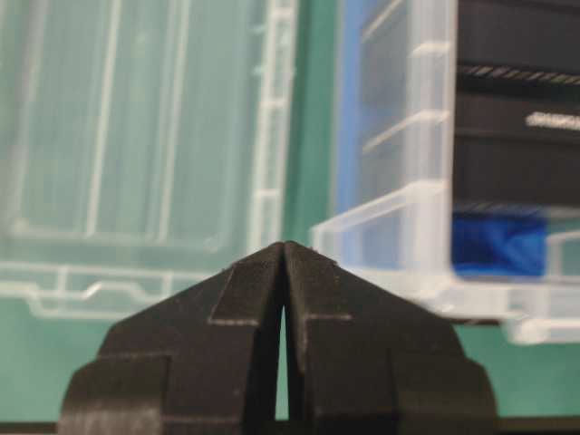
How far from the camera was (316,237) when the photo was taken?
0.39 metres

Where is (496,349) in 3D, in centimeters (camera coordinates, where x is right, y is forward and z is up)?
(15.1, 42.5, -8.9)

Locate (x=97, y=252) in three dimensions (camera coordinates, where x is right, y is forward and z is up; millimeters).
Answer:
(-116, 360, -16)

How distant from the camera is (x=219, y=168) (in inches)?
15.10

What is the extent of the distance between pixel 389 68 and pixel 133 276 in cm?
19.4

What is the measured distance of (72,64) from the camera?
1.201 feet

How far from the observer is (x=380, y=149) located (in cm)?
31.1

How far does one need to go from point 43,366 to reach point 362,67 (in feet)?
0.87

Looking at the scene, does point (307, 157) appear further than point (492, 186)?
Yes

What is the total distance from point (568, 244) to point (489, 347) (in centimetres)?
9.1

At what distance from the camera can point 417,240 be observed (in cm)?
24.4

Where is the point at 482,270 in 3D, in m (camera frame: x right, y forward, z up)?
(0.129, 0.388, -0.030)

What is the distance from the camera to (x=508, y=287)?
0.26 m

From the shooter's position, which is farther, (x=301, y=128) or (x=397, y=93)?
(x=301, y=128)

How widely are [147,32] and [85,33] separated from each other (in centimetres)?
3.8

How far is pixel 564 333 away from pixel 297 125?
0.21m

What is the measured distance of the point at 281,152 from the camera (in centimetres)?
39.3

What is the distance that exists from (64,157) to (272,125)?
0.436 ft

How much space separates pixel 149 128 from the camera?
0.37m

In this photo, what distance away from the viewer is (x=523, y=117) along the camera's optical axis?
0.988 ft

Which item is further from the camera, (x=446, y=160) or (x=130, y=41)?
(x=130, y=41)
